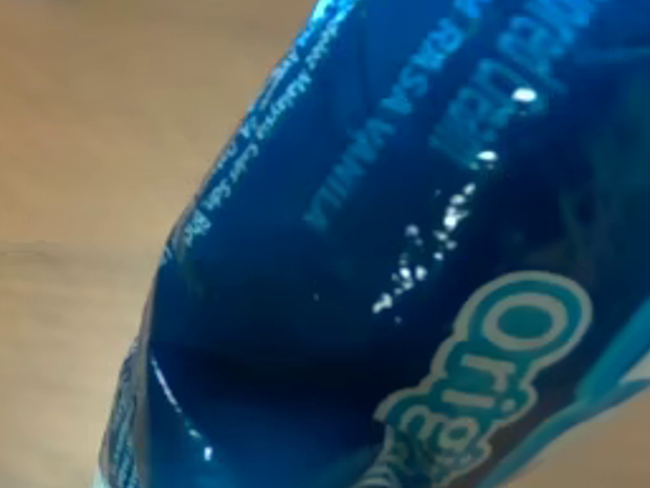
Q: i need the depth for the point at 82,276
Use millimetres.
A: 320 millimeters
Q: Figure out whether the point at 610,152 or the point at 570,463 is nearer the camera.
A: the point at 610,152
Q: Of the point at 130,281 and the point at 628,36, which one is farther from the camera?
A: the point at 130,281
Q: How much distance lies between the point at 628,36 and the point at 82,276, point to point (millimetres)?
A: 283 millimeters
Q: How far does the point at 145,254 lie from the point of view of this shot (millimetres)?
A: 323 millimeters
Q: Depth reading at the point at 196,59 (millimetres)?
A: 337 millimeters
